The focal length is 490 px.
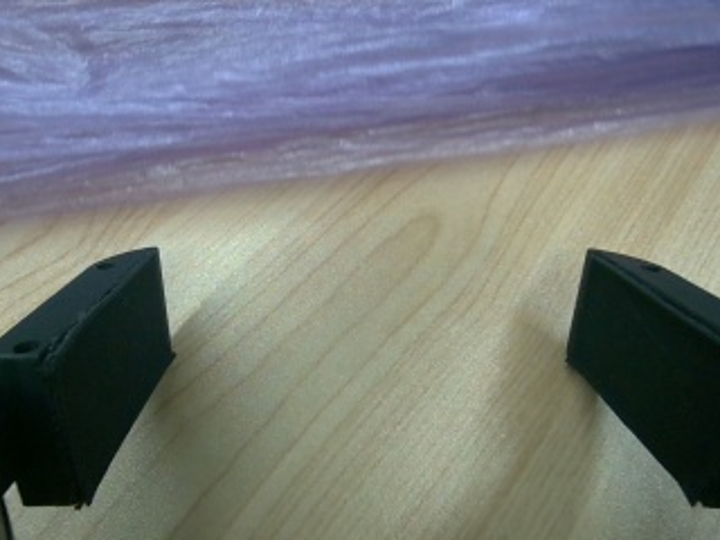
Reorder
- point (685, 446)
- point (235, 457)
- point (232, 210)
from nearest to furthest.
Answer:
point (685, 446) < point (235, 457) < point (232, 210)

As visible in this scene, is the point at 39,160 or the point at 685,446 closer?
the point at 685,446

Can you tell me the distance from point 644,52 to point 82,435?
171mm

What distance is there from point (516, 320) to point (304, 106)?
0.077m

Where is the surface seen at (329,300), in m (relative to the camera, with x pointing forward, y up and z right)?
(0.107, -0.007, -0.007)

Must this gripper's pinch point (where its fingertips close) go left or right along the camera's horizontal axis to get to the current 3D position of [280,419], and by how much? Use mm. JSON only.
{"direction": "left", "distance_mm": 18}

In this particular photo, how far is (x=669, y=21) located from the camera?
15.5 centimetres

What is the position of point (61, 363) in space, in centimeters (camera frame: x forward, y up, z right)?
(5.7, -1.1, -3.6)

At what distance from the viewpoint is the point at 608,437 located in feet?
0.322

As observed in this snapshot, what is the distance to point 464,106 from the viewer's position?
0.135m

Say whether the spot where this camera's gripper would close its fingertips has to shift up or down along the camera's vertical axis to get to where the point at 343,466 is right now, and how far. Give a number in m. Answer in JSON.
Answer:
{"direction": "down", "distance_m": 0.030}

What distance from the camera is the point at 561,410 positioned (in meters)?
0.100

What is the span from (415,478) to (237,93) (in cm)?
10.6

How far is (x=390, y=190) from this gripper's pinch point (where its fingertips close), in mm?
29

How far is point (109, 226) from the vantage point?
0.112 meters

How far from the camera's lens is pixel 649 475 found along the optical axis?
0.313 feet

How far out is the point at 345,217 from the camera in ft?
0.385

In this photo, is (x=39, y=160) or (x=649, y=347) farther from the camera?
(x=39, y=160)

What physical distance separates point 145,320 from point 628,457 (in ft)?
0.306

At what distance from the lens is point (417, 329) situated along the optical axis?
0.347ft

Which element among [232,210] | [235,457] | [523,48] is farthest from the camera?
[523,48]

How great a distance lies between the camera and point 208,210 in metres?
0.116

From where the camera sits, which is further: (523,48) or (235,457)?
(523,48)

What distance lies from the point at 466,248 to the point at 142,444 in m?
0.081

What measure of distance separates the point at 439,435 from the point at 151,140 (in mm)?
100

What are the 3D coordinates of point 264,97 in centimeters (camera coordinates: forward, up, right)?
(13.2, 4.7, -2.6)

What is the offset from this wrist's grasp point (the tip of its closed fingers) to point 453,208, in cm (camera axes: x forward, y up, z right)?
(0.6, 2.3, 2.0)
